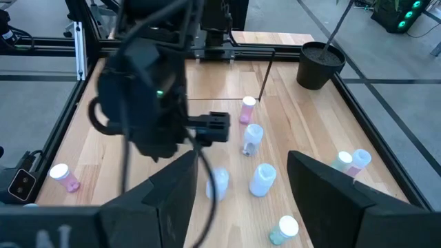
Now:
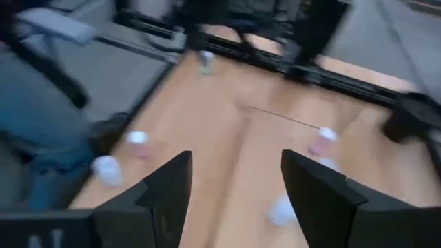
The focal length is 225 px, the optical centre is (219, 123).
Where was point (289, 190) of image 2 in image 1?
on the gripper
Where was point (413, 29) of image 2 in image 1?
out of view
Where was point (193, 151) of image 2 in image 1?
[130, 163]
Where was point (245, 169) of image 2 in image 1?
hidden
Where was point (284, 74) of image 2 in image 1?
[202, 59]
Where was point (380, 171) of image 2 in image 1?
[305, 118]
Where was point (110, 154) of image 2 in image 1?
[34, 201]
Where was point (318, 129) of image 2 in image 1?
[242, 99]
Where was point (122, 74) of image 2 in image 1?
[38, 108]
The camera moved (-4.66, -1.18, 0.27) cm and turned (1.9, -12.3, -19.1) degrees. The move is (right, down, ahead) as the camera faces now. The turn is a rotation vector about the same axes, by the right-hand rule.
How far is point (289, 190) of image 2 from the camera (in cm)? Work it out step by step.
In image 1: it moves with the camera, so can't triangulate
Estimated depth ≈ 10.4 cm
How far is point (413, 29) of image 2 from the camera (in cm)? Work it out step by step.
In image 1: out of view, so can't triangulate
Estimated depth ≈ 319.7 cm
